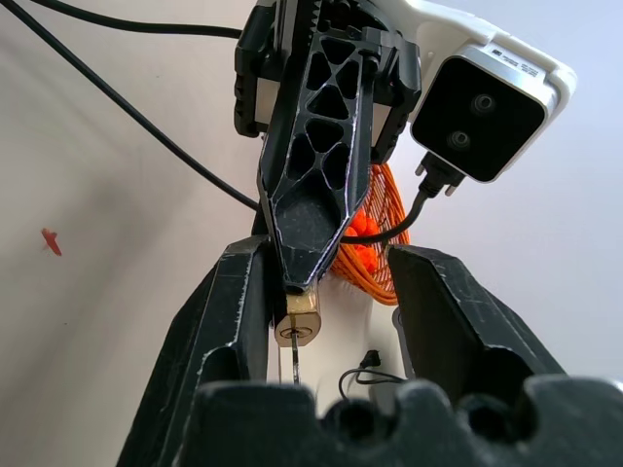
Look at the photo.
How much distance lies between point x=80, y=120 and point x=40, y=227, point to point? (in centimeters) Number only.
7.9
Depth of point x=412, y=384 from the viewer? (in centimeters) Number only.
6.0
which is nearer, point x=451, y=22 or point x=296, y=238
point x=296, y=238
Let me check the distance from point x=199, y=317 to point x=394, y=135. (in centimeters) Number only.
11.1
